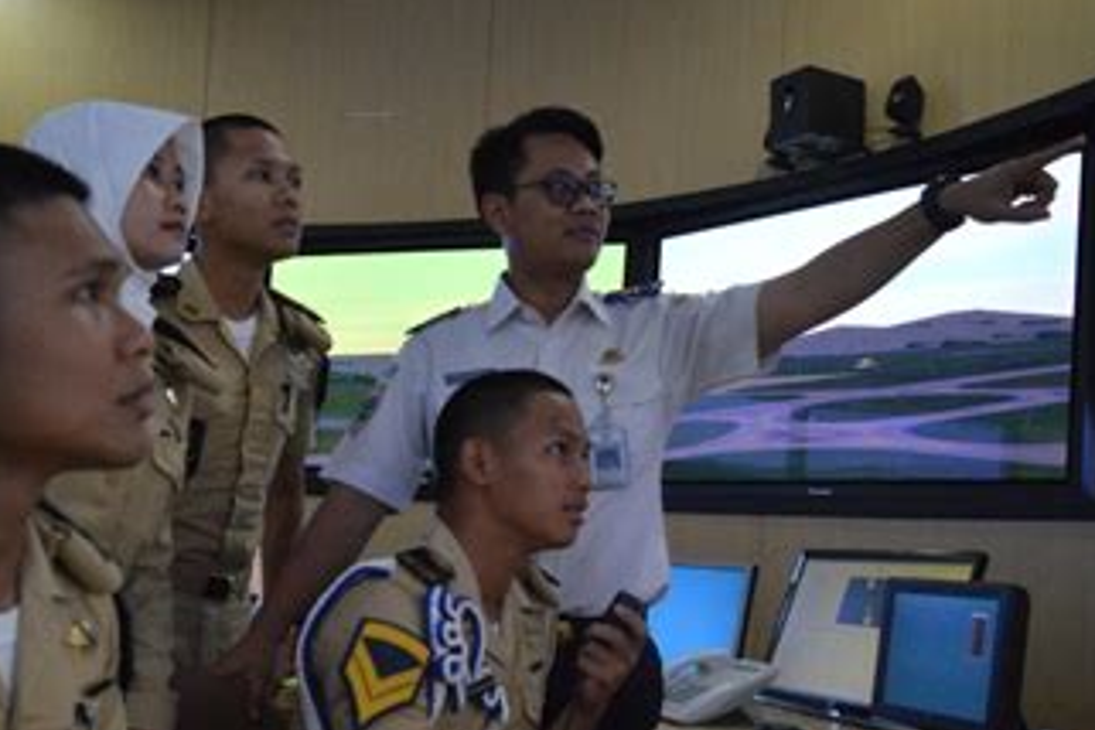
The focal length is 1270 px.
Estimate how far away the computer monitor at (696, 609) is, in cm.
290.2
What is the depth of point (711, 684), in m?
2.299
